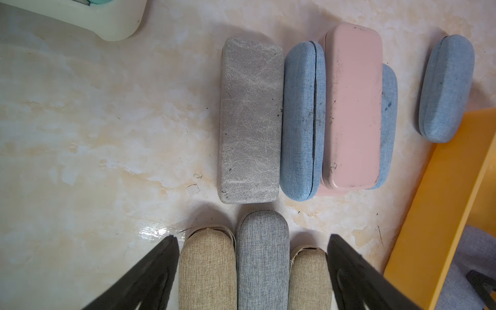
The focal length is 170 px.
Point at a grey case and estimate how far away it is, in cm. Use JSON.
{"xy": [252, 70], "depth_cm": 17.5}
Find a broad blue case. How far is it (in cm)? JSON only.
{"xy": [303, 100], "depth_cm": 16.5}
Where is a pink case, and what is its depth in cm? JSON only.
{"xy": [352, 43], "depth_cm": 17.4}
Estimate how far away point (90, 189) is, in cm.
17.1
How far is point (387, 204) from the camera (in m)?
0.27
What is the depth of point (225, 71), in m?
0.17
